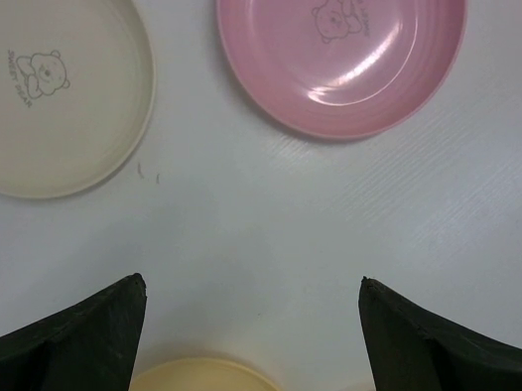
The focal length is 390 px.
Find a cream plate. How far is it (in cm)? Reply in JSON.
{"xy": [41, 89], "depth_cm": 31.7}
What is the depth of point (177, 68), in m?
0.324
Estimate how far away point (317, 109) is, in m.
0.331
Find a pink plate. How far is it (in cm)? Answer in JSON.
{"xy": [343, 60], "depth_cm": 32.9}
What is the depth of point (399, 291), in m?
0.370
